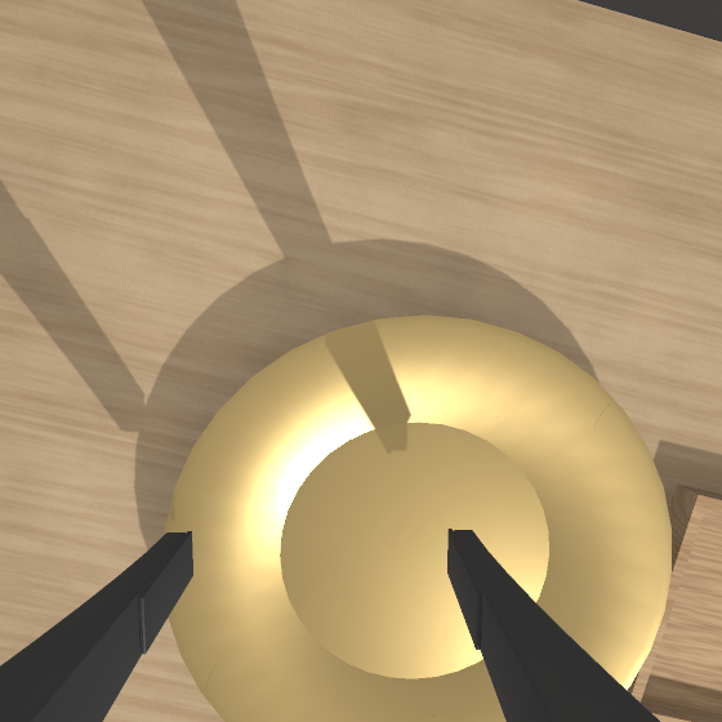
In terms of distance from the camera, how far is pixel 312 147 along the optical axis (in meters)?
0.156

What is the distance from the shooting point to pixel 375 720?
0.555ft

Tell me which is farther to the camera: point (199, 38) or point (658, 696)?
point (658, 696)

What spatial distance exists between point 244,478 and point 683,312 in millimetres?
170

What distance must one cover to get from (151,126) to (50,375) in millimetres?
95

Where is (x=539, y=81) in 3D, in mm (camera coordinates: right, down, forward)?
(62, -96, 156)

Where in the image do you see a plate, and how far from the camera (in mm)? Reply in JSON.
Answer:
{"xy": [374, 506], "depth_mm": 166}

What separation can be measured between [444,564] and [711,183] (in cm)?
16.8

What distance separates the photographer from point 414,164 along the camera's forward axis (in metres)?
0.158

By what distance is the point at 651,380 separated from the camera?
0.551ft

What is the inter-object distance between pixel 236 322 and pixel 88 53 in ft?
0.333

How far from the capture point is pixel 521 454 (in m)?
0.164

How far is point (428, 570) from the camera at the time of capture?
0.556 ft

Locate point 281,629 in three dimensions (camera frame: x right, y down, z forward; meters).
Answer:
(-0.029, 0.100, 0.168)

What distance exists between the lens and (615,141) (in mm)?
158

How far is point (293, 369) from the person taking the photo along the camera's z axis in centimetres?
14.9
